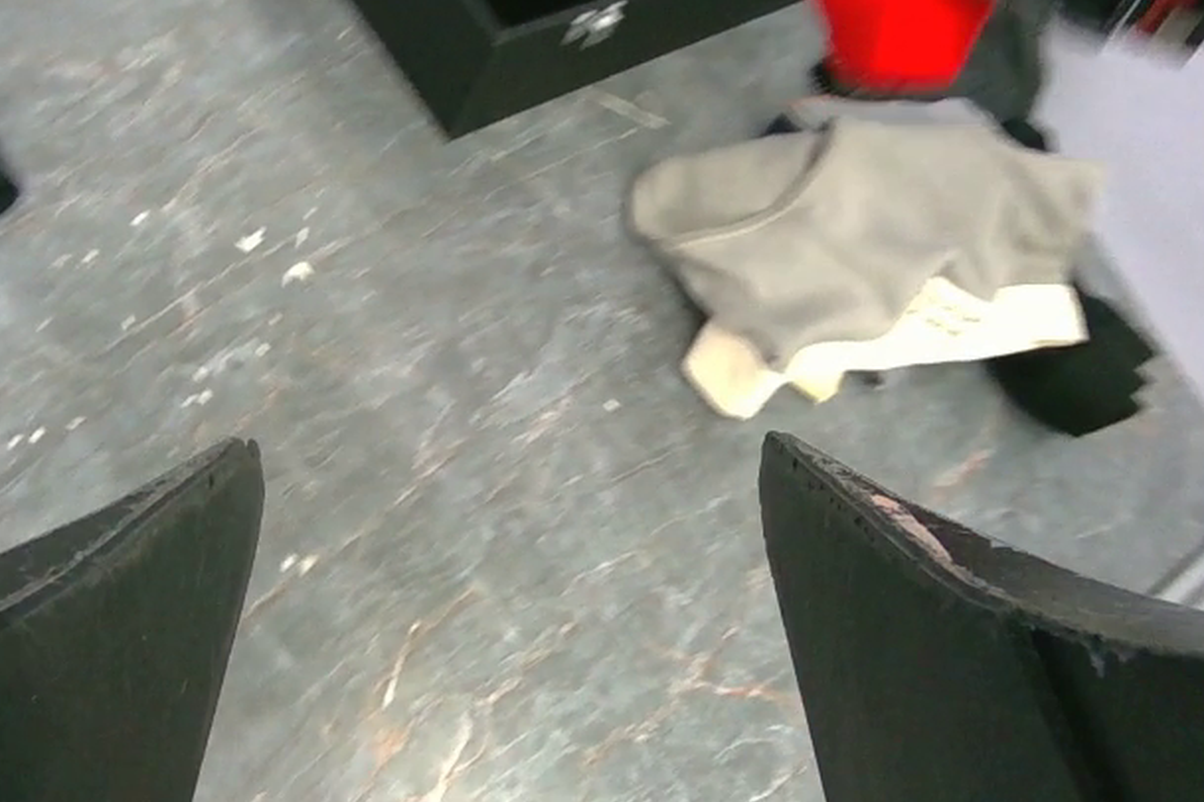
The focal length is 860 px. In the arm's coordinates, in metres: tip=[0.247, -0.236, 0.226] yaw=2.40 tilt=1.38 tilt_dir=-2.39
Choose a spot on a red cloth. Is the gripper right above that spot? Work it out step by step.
Red cloth: pixel (904, 10)
Spot straight below the gripper: (299, 639)
Gap right in the picture ≈ 0.118 m
Gap up in the picture ≈ 0.146 m
Picture right, in the arm's axes = (cos(yaw), sin(yaw)) = (cos(2.40), sin(2.40)) = (-0.737, 0.675)
Picture up, in the arm's axes = (-sin(yaw), cos(yaw)) = (-0.675, -0.737)
Move = gap right × picture right + gap up × picture up = 0.118 × (-0.737, 0.675) + 0.146 × (-0.675, -0.737) = (-0.186, -0.028) m
Target = tip + move = (0.247, -0.236) + (-0.186, -0.028) = (0.061, -0.264) m
Distance to move = √((-0.186)² + (-0.028)²) = 0.188 m
Lined up (within 0.02 m)? 0.188 ≥ 0.02, so no
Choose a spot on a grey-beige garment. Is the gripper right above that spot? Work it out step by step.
Grey-beige garment: pixel (805, 228)
Spot straight below the gripper: (299, 639)
Gap right in the picture ≈ 0.224 m
Gap up in the picture ≈ 0.205 m
Picture right, in the arm's axes = (cos(yaw), sin(yaw)) = (cos(2.40), sin(2.40)) = (-0.737, 0.675)
Picture up, in the arm's axes = (-sin(yaw), cos(yaw)) = (-0.675, -0.737)
Move = gap right × picture right + gap up × picture up = 0.224 × (-0.737, 0.675) + 0.205 × (-0.675, -0.737) = (-0.303, 0.000) m
Target = tip + move = (0.247, -0.236) + (-0.303, 0.000) = (-0.056, -0.236) m
Distance to move = √((-0.303)² + 0.000²) = 0.303 m
Lined up (within 0.02 m)? 0.303 ≥ 0.02, so no
